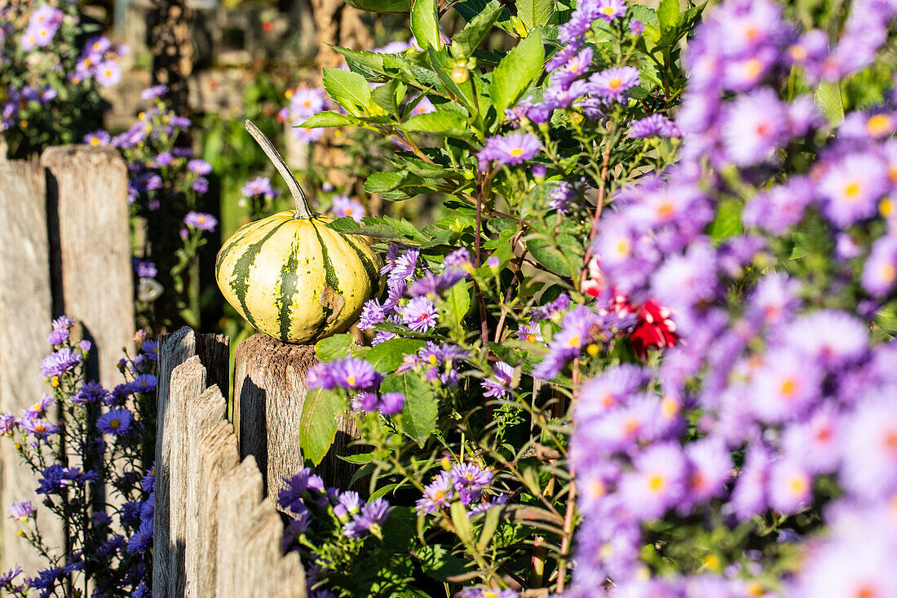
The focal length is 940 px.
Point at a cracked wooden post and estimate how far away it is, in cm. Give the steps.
Position in the image: (280, 411)
Edge pixels: (249, 338), (329, 485)
Span in pixels = √((329 - 249)² + (485 - 338)²) = 167 px
Physical span ≈ 11.5 cm
Distance = focal length · physical span / span in pixels = 940 · 11.5 / 167 = 64.7 cm
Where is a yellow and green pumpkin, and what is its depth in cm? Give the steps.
Position in the image: (296, 270)
Edge pixels: (248, 121), (348, 326)
Span in pixels = √((348 - 248)² + (326 - 121)²) = 228 px
Physical span ≈ 16.6 cm
Distance = focal length · physical span / span in pixels = 940 · 16.6 / 228 = 68.4 cm
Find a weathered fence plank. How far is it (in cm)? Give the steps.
Position in the image: (174, 448)
Edge pixels: (161, 596), (190, 330)
Span in pixels = √((190 - 161)² + (596 - 330)²) = 268 px
Physical span ≈ 18.4 cm
Distance = focal length · physical span / span in pixels = 940 · 18.4 / 268 = 64.5 cm
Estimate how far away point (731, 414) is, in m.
0.372
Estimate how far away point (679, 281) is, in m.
0.378
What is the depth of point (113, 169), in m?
0.914
